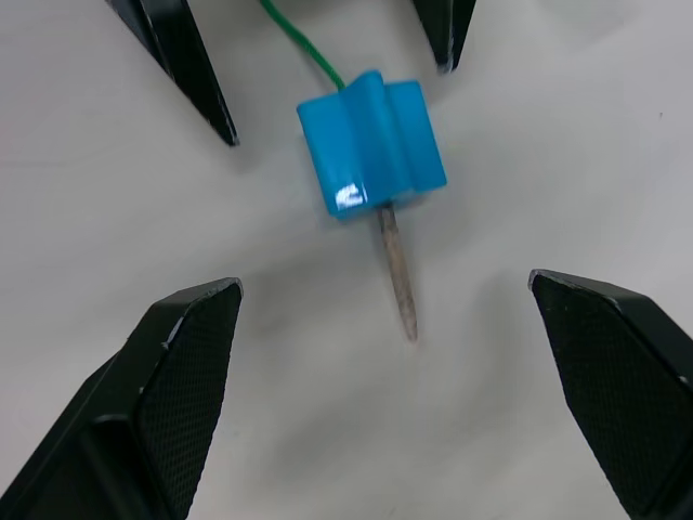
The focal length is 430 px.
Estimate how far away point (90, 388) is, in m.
0.061
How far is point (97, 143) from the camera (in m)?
0.111
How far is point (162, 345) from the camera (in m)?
0.064
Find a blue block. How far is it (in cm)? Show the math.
Pixel: (369, 132)
Edges: (354, 83), (390, 201)
Size in the image = √((390 − 354)² + (201 − 83)²) = 123 px
Physical size ≈ 3.1 cm
Distance from the camera = focal length × physical size ÷ size in the image = 430 × 3.1 ÷ 123 = 10.8 cm
